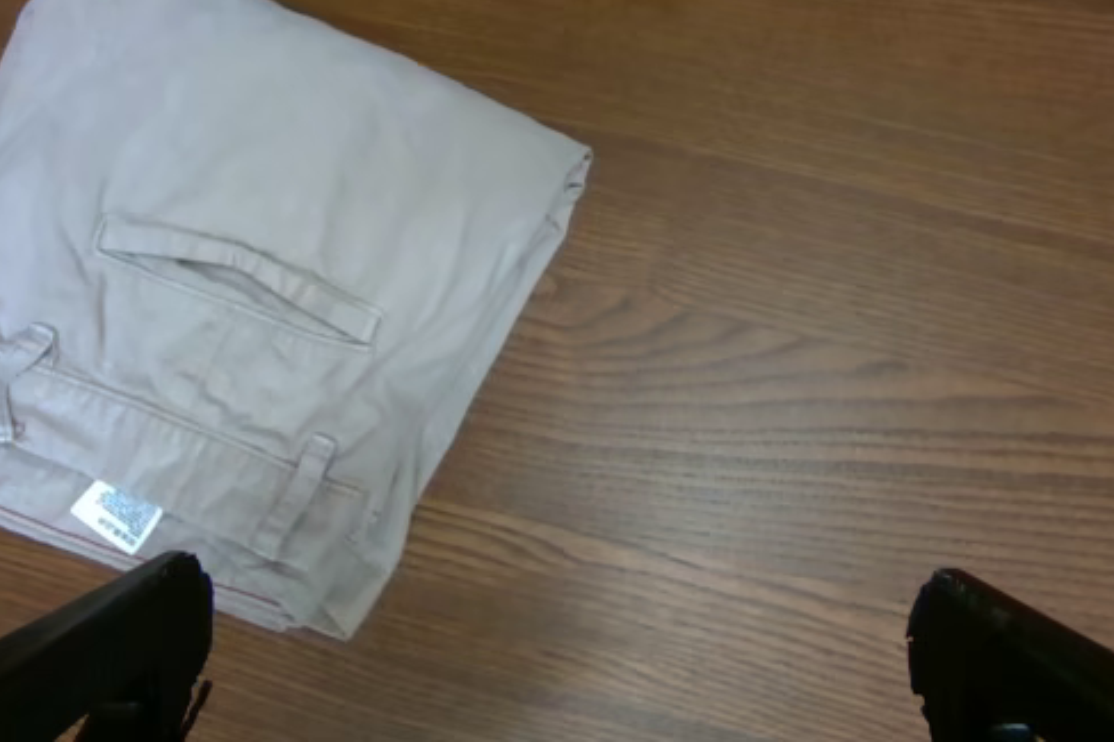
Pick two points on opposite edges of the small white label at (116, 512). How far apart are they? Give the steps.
Physical size ≈ 3.4 cm
Opposite edges: (85, 491), (148, 533)
Size in the image = √((148 - 85)² + (533 - 491)²) = 76 px
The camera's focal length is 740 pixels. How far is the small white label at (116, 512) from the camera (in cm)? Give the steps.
Distance = focal length · physical size / size in the image = 740 · 3.4 / 76 = 33.1 cm
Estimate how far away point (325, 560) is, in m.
0.314
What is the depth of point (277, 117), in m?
0.352
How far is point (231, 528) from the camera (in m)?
0.308
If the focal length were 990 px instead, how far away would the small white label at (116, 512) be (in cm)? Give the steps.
Distance = focal length · physical size / size in the image = 990 · 3.4 / 76 = 44.3 cm
